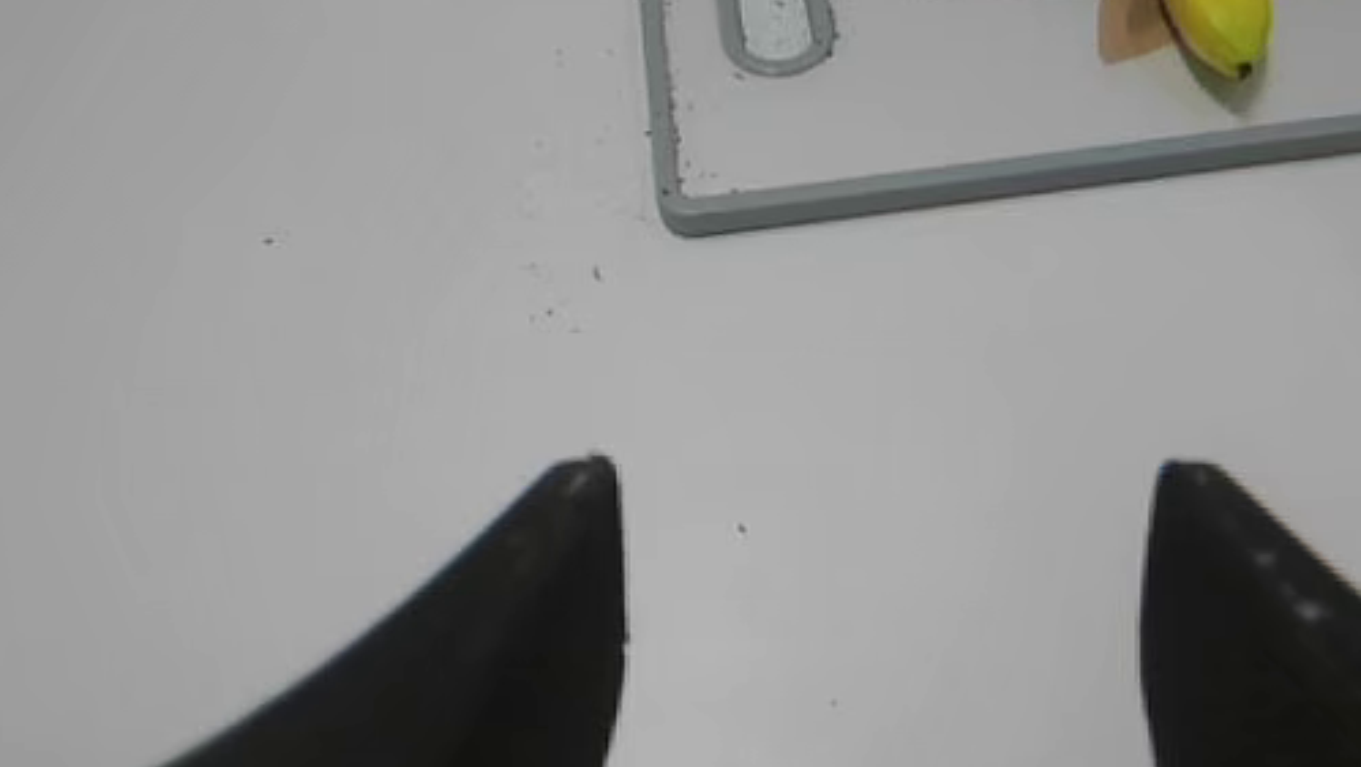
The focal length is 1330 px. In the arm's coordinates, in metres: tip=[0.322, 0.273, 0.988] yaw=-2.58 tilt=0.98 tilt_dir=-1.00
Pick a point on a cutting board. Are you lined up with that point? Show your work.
Cutting board: pixel (887, 25)
Where the gripper would land, going straight down: below the picture
Offset right in the picture ≈ 0.003 m
Offset up in the picture ≈ 0.289 m
Picture right, in the arm's axes = (cos(yaw), sin(yaw)) = (cos(-2.58), sin(-2.58)) = (-0.846, -0.533)
Picture up, in the arm's axes = (-sin(yaw), cos(yaw)) = (0.533, -0.846)
Move = offset right × picture right + offset up × picture up = 0.003 × (-0.846, -0.533) + 0.289 × (0.533, -0.846) = (0.151, -0.246) m
Goal = tip + move = (0.322, 0.273) + (0.151, -0.246) = (0.473, 0.027) m
Distance to move = √(0.151² + (-0.246)²) = 0.289 m
Lined up (within 0.02 m)? 0.289 ≥ 0.02, so no
